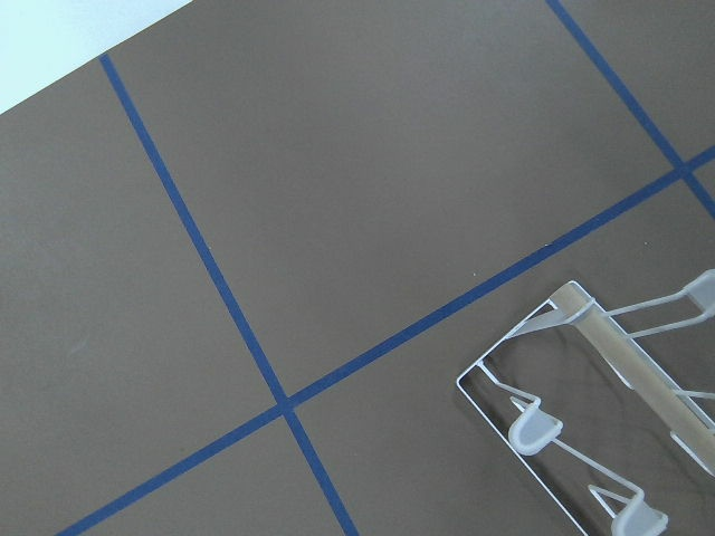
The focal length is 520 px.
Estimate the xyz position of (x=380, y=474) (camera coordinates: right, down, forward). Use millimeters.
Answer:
(19, 170, 433)

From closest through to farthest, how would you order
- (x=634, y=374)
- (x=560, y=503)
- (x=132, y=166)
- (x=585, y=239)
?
(x=634, y=374), (x=560, y=503), (x=585, y=239), (x=132, y=166)

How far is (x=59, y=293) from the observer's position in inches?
19.38

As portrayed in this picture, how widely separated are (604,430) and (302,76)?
16.44 inches

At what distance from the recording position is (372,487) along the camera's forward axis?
432 millimetres

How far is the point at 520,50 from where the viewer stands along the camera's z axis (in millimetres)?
488

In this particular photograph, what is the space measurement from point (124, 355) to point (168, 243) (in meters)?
0.11

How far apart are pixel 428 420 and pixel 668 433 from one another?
0.628ft

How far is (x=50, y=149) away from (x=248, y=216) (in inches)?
8.70

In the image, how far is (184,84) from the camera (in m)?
0.52

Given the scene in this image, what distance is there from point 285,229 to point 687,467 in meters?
0.39

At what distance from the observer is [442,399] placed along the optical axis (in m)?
0.44

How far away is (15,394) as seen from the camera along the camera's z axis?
0.48 m

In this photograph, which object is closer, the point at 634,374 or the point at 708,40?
the point at 634,374

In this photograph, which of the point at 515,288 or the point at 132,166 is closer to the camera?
the point at 515,288

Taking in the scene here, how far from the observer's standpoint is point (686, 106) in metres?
0.46

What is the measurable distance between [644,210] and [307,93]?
324 millimetres

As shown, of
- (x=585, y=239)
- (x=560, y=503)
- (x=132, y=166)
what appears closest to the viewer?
(x=560, y=503)

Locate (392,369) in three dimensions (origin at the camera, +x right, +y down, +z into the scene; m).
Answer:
(0.030, 0.085, 0.448)

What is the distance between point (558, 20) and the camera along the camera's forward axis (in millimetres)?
489

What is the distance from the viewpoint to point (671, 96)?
465 mm

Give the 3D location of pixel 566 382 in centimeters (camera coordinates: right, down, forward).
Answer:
(17.4, 9.3, 43.0)
